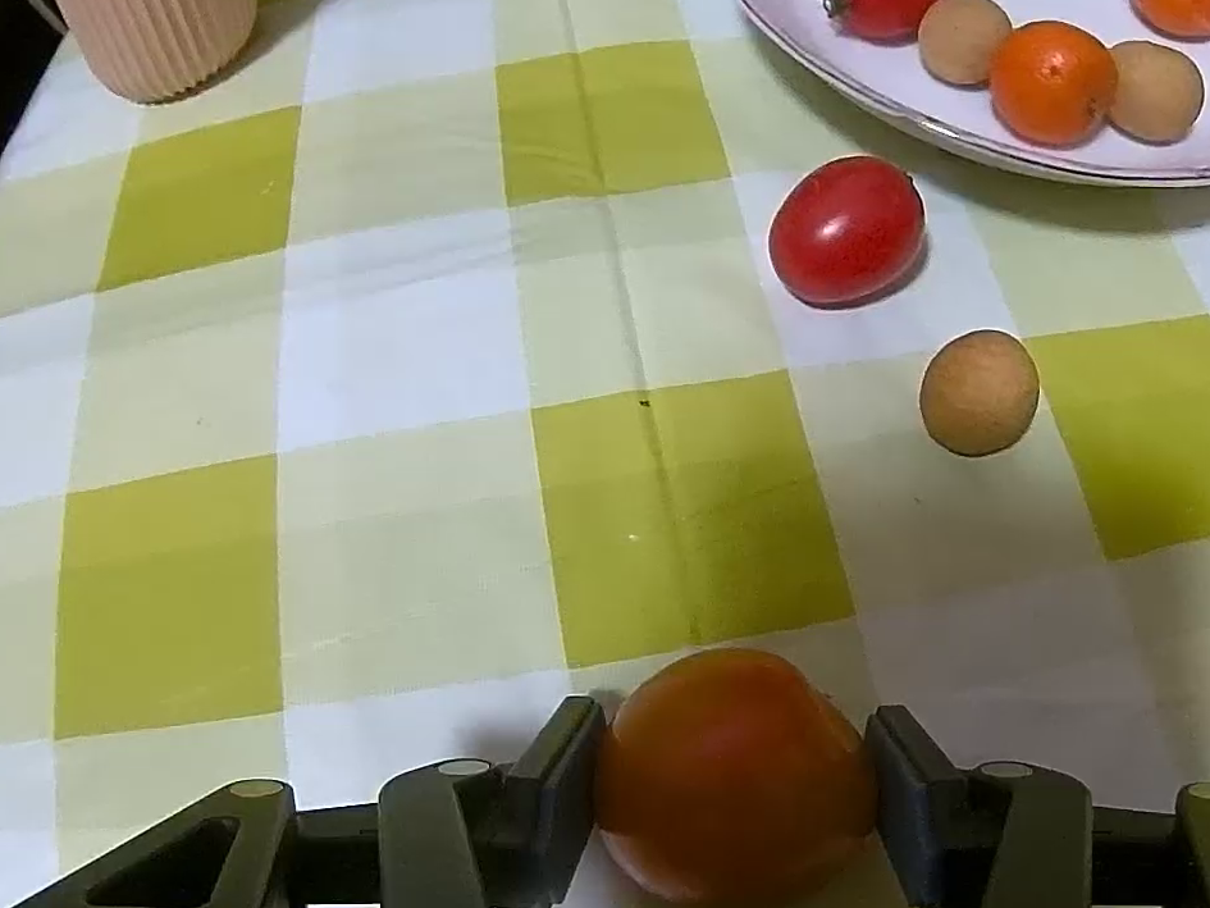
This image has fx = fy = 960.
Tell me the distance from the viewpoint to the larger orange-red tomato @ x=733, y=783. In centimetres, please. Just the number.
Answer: 12.5
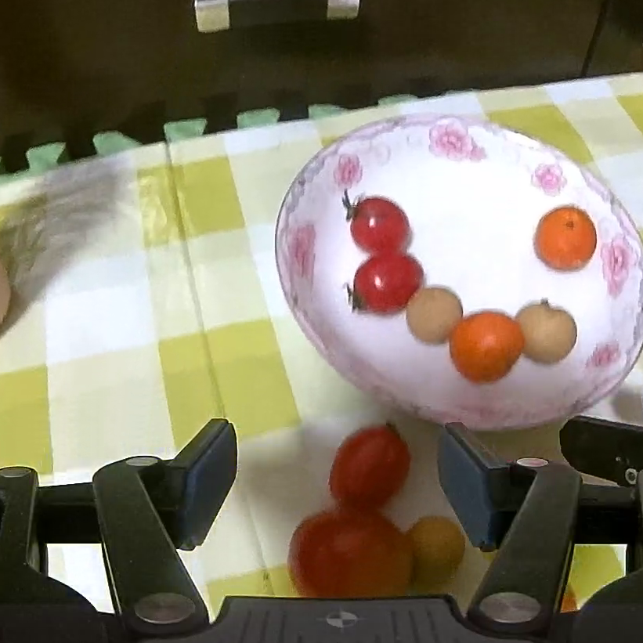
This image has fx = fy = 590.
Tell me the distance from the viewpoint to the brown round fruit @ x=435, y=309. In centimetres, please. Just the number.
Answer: 25.0
